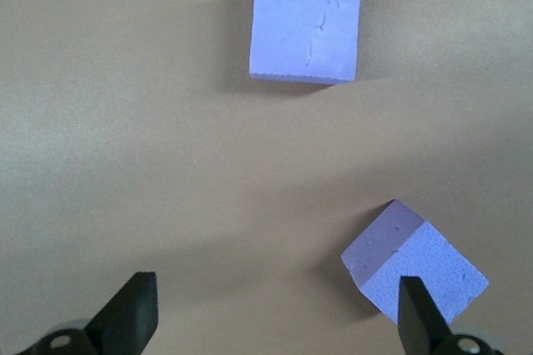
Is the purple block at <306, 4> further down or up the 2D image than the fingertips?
up
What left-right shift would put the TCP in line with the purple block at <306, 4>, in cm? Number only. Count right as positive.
1.2
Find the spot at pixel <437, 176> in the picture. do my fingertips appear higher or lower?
lower
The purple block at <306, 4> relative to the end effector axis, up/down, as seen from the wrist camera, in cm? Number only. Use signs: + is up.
13.1
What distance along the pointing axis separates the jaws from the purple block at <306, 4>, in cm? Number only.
7.2
